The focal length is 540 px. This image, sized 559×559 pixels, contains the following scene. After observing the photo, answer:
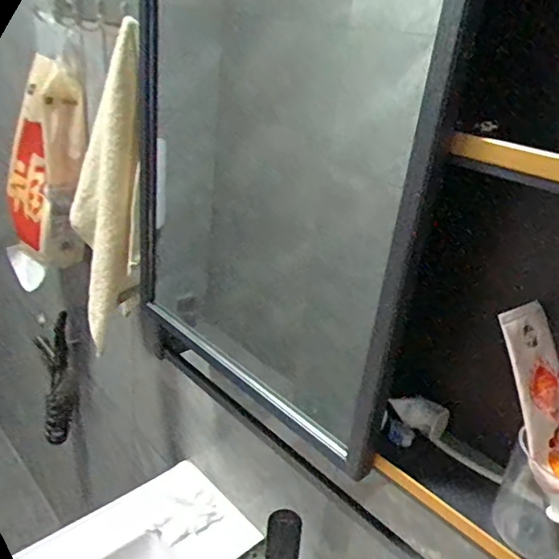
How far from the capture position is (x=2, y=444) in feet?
5.937

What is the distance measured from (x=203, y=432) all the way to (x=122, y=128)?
103.8 centimetres

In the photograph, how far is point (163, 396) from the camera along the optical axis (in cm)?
147.0

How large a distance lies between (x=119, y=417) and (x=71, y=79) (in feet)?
2.958

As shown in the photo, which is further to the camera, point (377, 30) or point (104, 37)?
point (377, 30)

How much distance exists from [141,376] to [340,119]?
3.358ft

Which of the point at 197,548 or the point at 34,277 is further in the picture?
the point at 34,277

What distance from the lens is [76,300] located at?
1.208 meters

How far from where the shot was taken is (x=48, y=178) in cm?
98.7

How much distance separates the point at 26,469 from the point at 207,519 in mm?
1252

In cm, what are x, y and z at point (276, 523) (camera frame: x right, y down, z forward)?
(-0.4, 31.2, 68.5)

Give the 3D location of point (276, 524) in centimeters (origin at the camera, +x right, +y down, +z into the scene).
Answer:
(-0.4, 31.2, 68.2)

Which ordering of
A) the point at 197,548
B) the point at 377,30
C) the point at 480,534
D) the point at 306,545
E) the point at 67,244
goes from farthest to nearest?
the point at 377,30
the point at 67,244
the point at 197,548
the point at 306,545
the point at 480,534

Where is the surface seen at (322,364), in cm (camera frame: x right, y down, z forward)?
(18.5, 37.0, 232.9)

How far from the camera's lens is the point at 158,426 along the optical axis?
58.21 inches

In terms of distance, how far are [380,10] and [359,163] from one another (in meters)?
0.494

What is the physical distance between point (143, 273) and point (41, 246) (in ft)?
1.211

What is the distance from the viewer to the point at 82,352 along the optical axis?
1354 mm

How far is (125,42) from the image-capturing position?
2.161 ft

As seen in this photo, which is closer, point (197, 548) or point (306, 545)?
point (306, 545)

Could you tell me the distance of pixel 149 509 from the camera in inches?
34.00

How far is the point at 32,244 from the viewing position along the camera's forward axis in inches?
41.70

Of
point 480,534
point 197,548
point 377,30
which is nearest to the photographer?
point 480,534
